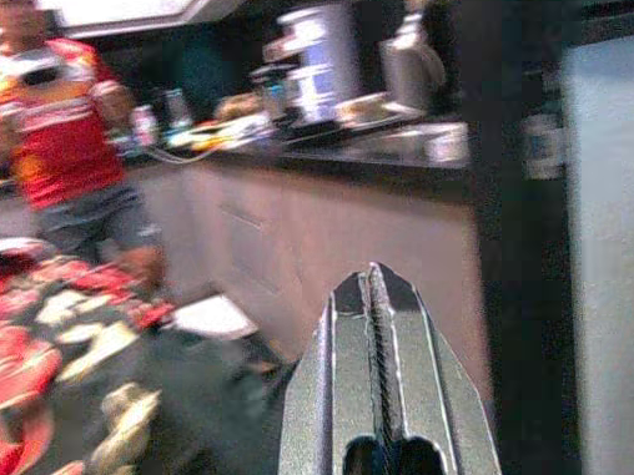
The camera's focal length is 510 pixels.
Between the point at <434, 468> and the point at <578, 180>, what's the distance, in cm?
approximately 53.4cm
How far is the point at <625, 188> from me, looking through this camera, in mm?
approximately 564mm
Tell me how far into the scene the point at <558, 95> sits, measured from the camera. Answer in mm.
approximately 519mm
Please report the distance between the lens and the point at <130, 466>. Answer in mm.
approximately 174mm
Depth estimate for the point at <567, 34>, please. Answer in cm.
approximately 51.0cm
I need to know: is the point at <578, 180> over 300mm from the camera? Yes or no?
yes
